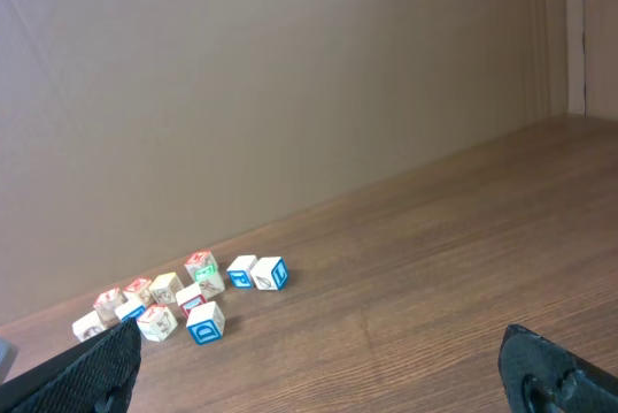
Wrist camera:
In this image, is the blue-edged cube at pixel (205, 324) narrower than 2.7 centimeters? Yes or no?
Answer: no
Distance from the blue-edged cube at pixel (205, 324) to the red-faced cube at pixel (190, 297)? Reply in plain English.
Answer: In the real scene, the red-faced cube at pixel (190, 297) and the blue-edged cube at pixel (205, 324) are separated by 6.1 centimeters, point to point.
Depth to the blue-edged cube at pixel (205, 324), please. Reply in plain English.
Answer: The blue-edged cube at pixel (205, 324) appears at a camera distance of 40.2 centimeters.
